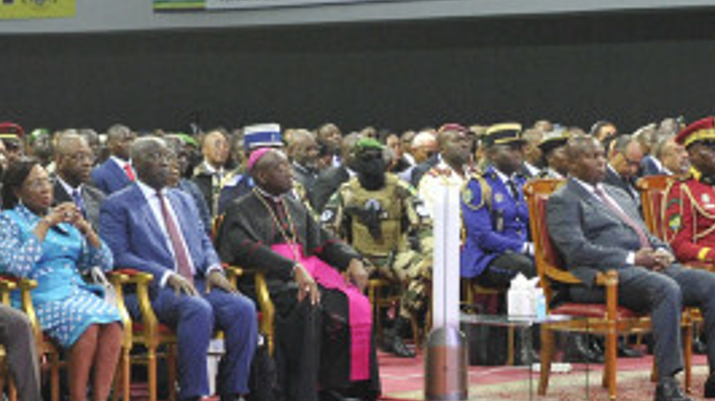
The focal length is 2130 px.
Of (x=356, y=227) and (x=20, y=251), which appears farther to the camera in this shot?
(x=356, y=227)

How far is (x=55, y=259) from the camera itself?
9214 mm

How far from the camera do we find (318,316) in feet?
32.5

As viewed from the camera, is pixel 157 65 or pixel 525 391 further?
pixel 157 65

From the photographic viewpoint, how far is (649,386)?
10.7m

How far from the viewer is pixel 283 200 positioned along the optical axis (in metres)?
10.3

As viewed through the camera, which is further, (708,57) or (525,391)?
(708,57)

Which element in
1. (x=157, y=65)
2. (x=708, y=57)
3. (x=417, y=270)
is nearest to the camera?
(x=417, y=270)

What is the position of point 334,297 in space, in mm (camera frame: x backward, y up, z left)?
(-10231, -463, 108)

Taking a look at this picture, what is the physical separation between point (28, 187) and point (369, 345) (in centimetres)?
182

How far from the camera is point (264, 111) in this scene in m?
30.0

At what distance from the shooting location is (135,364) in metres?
11.4

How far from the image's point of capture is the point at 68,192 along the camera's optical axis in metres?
10.7

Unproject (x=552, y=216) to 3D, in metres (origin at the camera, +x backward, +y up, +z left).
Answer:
(-10.42, -0.08, -0.95)

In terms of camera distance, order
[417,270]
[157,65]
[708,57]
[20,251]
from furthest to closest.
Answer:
[157,65]
[708,57]
[417,270]
[20,251]

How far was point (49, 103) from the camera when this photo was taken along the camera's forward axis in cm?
3196

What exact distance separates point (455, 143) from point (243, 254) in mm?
3438

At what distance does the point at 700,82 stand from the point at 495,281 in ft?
46.3

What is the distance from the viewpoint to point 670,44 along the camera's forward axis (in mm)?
26058

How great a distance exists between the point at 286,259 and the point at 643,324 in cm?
174

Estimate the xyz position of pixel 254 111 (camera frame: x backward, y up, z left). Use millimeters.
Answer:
(-30067, 1240, 1438)

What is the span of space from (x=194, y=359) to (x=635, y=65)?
694 inches

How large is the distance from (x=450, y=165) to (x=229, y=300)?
13.2 feet
